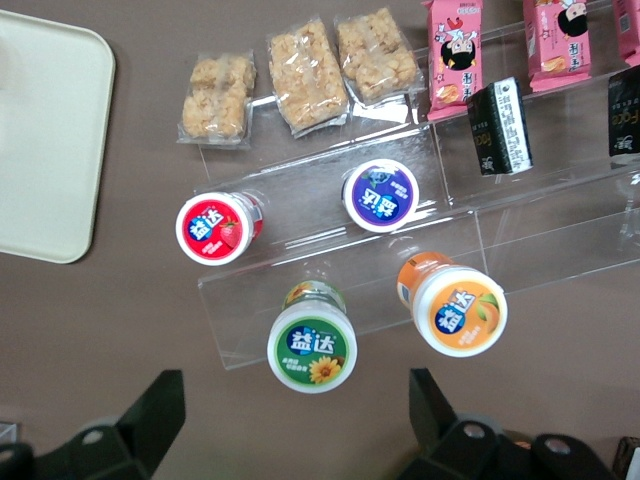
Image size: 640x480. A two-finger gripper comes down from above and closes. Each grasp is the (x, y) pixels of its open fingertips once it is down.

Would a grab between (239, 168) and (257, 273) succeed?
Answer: No

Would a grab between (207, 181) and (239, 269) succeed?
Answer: Yes

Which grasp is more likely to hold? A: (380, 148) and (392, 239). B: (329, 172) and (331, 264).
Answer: A

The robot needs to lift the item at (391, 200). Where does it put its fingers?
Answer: [[374, 242], [379, 148]]

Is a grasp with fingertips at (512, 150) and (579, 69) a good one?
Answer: No

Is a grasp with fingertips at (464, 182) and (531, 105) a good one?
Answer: Yes

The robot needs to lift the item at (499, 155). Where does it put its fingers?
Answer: [[458, 150], [530, 113]]

